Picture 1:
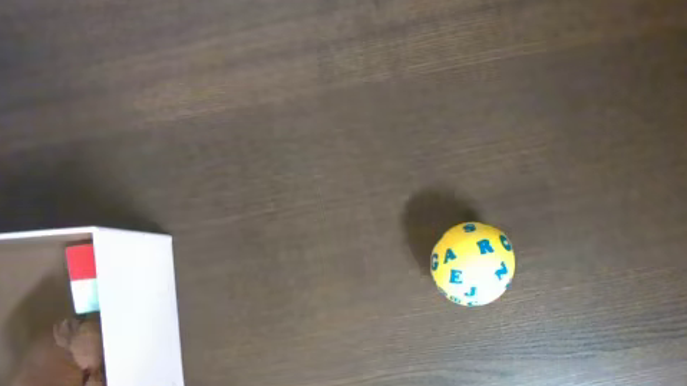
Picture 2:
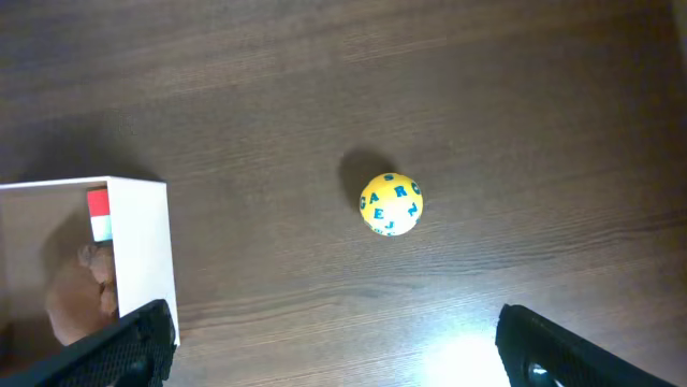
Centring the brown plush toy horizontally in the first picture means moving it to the right.
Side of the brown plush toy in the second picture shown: left.
